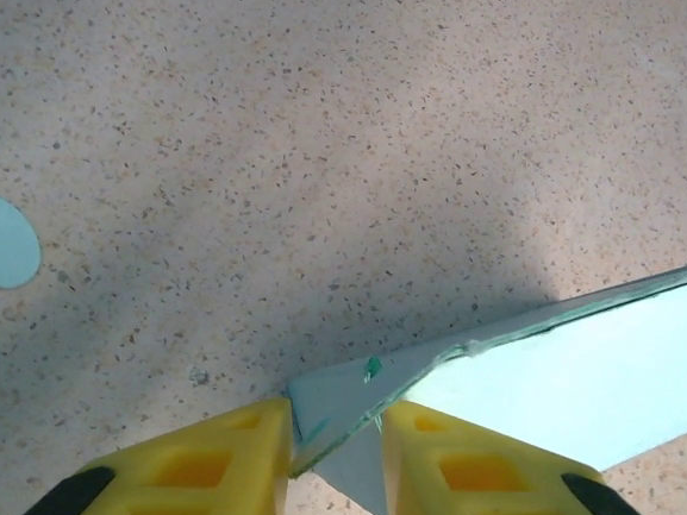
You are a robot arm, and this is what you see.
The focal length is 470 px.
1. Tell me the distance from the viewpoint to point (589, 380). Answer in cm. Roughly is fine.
12 centimetres
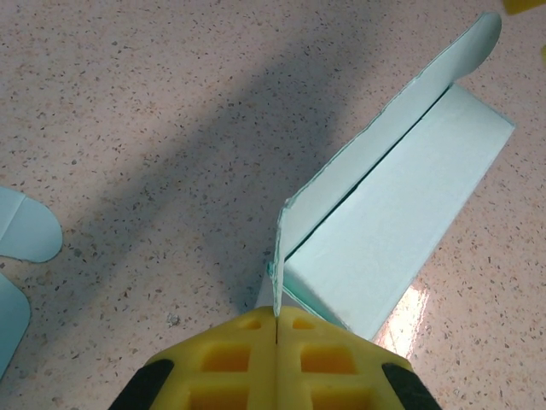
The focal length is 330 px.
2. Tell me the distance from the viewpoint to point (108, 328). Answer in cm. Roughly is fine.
19 centimetres
